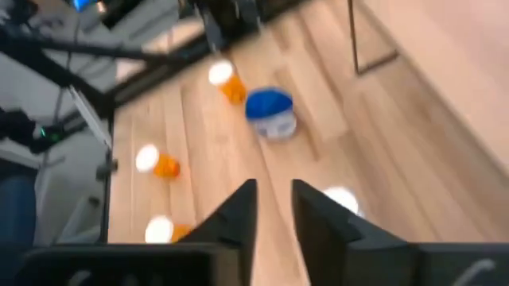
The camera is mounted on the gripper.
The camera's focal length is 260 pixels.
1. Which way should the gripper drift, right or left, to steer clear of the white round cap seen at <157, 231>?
Right.
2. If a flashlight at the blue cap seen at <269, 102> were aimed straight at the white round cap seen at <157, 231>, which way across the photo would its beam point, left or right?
Left.
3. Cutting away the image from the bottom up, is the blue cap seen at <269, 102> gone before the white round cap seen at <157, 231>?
No.
